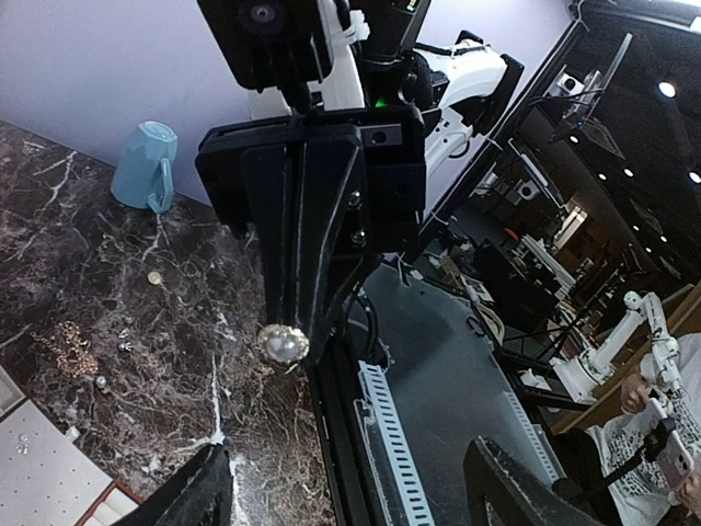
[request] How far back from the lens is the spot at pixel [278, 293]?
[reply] 11.3 cm
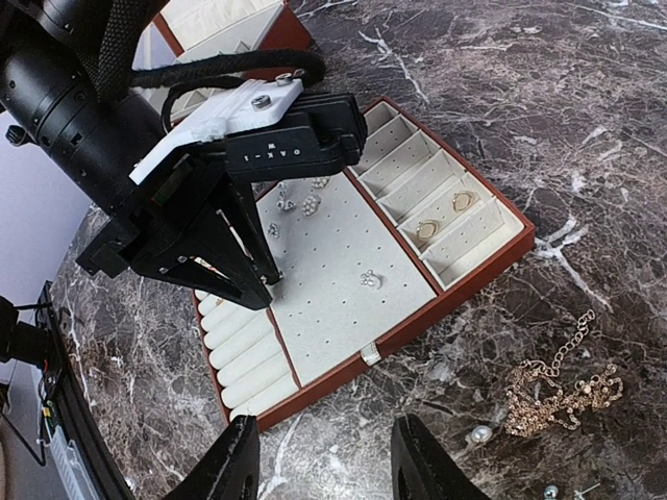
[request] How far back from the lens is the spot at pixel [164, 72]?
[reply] 10.1 cm
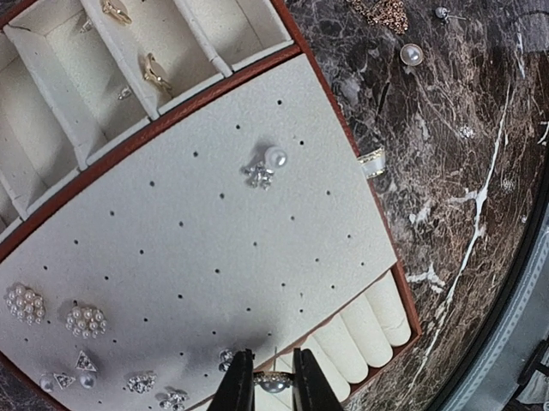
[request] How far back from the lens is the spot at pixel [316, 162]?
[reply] 9.1 cm
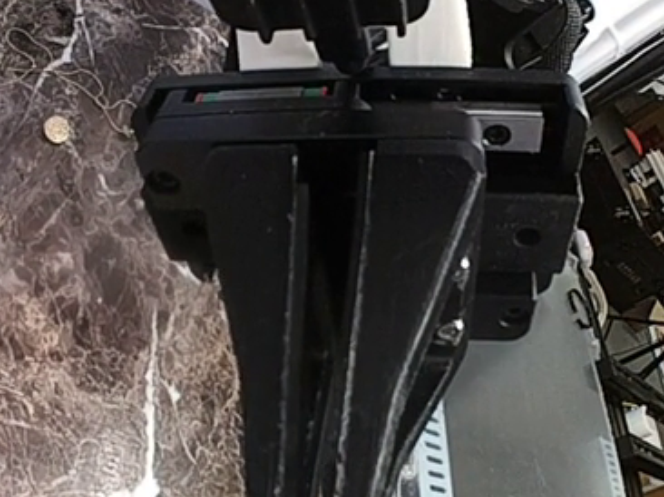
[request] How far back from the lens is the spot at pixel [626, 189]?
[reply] 348.4 cm
